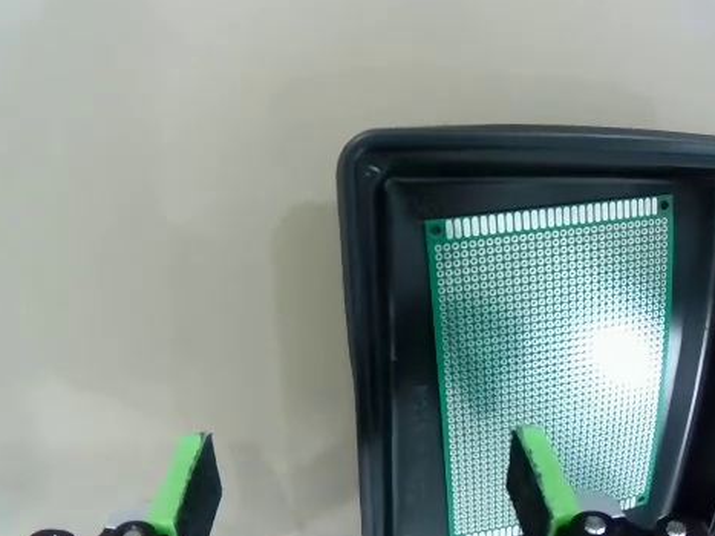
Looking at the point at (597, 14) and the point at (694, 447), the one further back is the point at (694, 447).
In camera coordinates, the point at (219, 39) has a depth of 14.0 cm.
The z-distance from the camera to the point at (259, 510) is 17.8 cm.
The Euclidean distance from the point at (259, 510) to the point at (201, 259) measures 9.1 cm.
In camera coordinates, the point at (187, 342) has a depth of 16.2 cm.
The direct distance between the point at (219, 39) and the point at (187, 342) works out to 8.9 cm.
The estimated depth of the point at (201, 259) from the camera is 15.5 cm.
